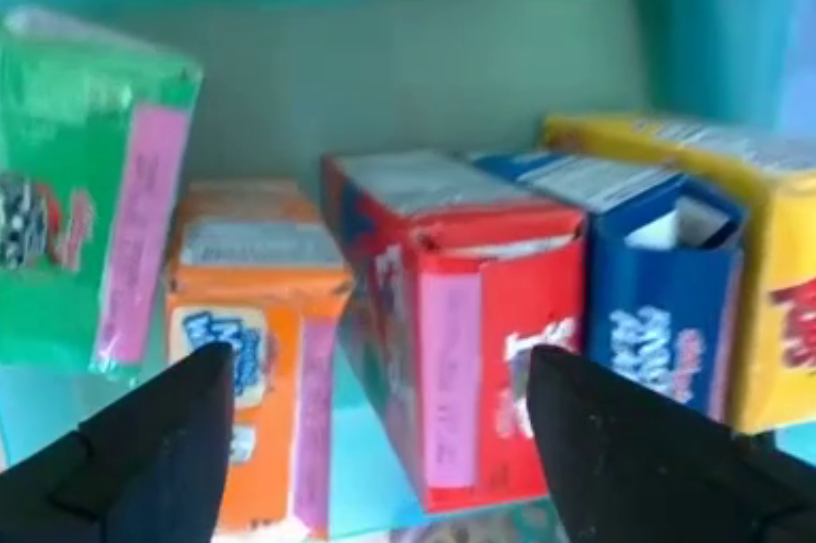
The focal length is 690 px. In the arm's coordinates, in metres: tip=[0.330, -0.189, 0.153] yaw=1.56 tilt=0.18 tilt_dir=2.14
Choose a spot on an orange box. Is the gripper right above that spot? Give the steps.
Orange box: pixel (263, 284)
Spot straight below the gripper: (341, 292)
Gap right in the image ≈ -0.016 m
Gap up in the image ≈ 0.003 m
Image right, in the arm's axes = (cos(yaw), sin(yaw)) = (cos(1.56), sin(1.56)) = (0.011, 1.000)
Image up, in the arm's axes = (-sin(yaw), cos(yaw)) = (-1.000, 0.011)
Move = gap right · image right + gap up · image up = -0.016 · (0.011, 1.000) + 0.003 · (-1.000, 0.011) = (-0.003, -0.016) m
New position = tip + move = (0.330, -0.189) + (-0.003, -0.016) = (0.327, -0.205) m
Length of the move = √((-0.003)² + (-0.016)²) = 0.016 m
Lined up (within 0.02 m)? 0.016 < 0.02, so yes
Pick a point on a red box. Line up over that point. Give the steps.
Red box: pixel (461, 243)
Spot straight below the gripper: (341, 292)
Gap right in the image ≈ 0.028 m
Gap up in the image ≈ 0.009 m
Image right, in the arm's axes = (cos(yaw), sin(yaw)) = (cos(1.56), sin(1.56)) = (0.011, 1.000)
Image up, in the arm's axes = (-sin(yaw), cos(yaw)) = (-1.000, 0.011)
Move = gap right · image right + gap up · image up = 0.028 · (0.011, 1.000) + 0.009 · (-1.000, 0.011) = (-0.009, 0.028) m
New position = tip + move = (0.330, -0.189) + (-0.009, 0.028) = (0.321, -0.161) m
Length of the move = √((-0.009)² + 0.028²) = 0.029 m
Already lined up (within 0.02 m)? 0.029 ≥ 0.02, so no
